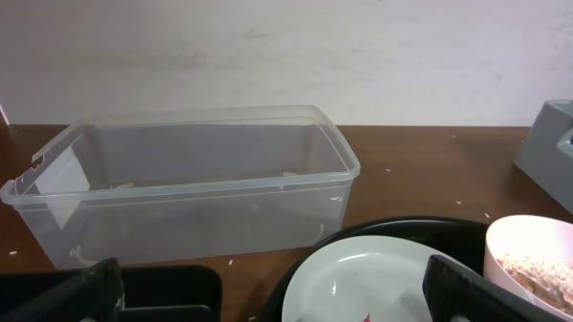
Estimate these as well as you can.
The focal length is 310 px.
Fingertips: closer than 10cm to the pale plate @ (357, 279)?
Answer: No
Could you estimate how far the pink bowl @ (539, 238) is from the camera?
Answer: 29.9cm
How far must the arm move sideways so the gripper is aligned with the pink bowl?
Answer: Right: 25.8cm
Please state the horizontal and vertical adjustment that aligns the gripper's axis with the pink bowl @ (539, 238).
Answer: Right: 25.8cm, then down: 12.5cm
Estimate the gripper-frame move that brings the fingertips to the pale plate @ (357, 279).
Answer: Right: 7.7cm, then down: 15.3cm, then forward: 14.3cm
